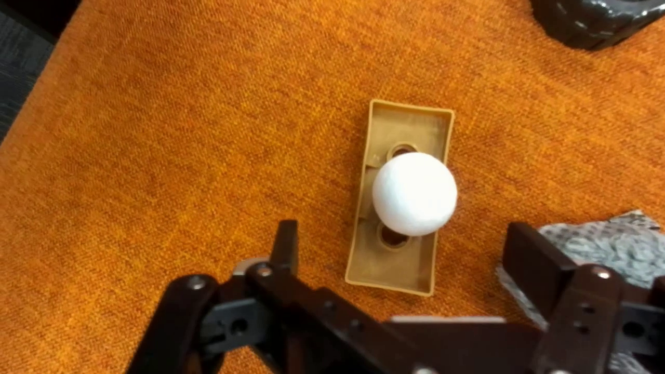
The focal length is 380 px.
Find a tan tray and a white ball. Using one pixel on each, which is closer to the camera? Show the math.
Tan tray: pixel (391, 261), depth ≈ 19.1 cm
White ball: pixel (414, 190), depth ≈ 15.6 cm
Compare the depths: 15.6 < 19.1
Closer to the camera: white ball
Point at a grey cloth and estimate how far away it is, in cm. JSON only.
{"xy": [620, 243], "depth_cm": 15.1}
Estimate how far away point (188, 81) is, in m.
0.205
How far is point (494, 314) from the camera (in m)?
0.190
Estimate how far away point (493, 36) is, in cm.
20.1
